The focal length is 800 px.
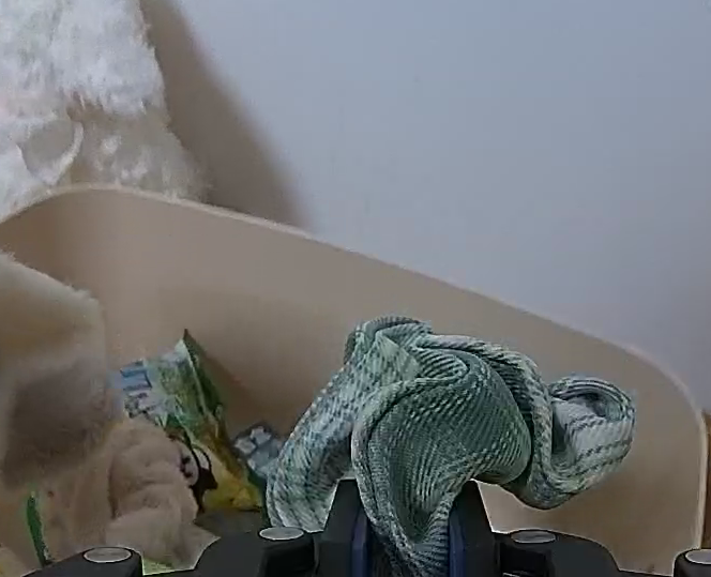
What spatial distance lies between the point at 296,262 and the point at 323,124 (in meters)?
0.120

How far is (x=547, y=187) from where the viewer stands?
0.379m

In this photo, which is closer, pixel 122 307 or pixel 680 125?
pixel 680 125

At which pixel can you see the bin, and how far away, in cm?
(307,252), 31.6 cm

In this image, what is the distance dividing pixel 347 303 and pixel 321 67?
142 millimetres

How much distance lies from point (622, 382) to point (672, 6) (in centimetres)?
16.3

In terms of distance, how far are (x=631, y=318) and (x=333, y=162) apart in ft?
0.586

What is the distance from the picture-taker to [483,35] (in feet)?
1.151

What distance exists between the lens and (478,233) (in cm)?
41.1

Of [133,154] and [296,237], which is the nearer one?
[296,237]

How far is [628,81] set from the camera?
13.08 inches

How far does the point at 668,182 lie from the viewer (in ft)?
1.145

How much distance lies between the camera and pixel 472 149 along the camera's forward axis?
1.264ft

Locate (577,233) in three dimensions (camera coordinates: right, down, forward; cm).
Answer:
(11.0, -2.8, 38.6)

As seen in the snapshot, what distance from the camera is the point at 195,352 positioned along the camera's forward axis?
0.356 m

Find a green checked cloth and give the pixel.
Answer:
(445,412)

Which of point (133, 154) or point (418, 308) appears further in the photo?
point (133, 154)

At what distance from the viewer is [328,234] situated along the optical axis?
0.454 metres

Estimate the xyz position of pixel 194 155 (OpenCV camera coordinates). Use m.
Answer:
(-0.096, -0.079, 0.464)
